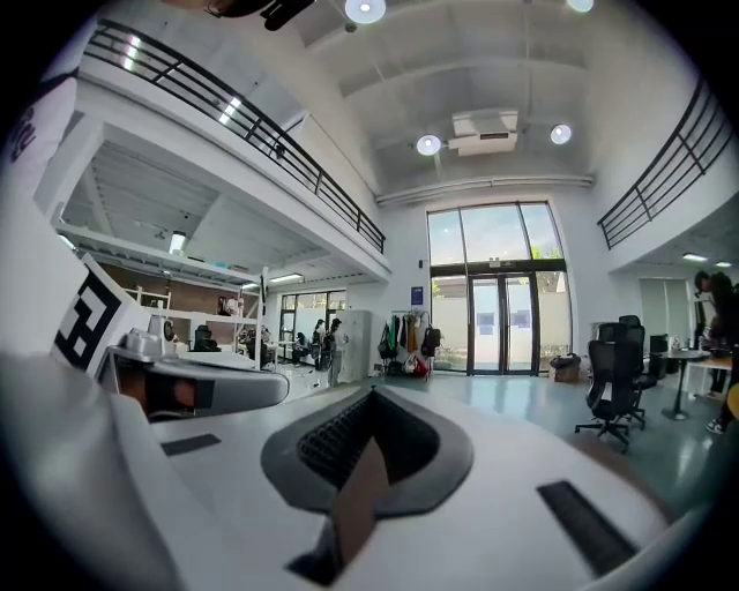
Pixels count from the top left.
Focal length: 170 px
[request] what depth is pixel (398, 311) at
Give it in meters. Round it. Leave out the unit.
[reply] 4.37
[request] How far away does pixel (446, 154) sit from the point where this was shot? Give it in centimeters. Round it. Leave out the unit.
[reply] 372
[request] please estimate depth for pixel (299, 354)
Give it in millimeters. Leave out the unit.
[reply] 5318
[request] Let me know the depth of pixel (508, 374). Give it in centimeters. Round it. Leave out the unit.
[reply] 331
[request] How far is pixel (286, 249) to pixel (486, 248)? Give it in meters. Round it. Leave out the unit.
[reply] 4.73
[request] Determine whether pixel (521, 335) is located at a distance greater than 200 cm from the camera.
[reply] yes
